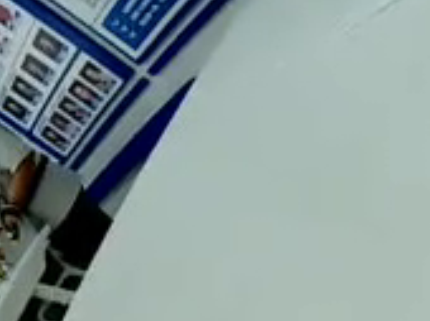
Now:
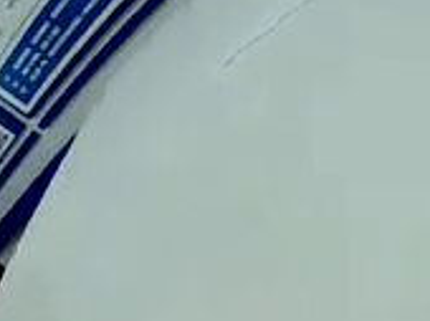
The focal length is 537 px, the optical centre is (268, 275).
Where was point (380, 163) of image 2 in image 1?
out of view
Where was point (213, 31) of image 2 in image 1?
out of view
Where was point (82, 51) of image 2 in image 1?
out of view
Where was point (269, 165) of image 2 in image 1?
out of view
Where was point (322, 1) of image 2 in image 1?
out of view
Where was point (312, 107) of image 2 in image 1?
out of view
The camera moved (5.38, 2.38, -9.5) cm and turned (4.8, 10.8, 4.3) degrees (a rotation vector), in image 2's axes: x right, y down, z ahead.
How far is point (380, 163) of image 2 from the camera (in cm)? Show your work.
In image 1: out of view, so can't triangulate
Depth by eye ≈ 22.0 cm
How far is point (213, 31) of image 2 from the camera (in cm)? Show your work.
In image 1: out of view, so can't triangulate
Depth by eye ≈ 62.1 cm
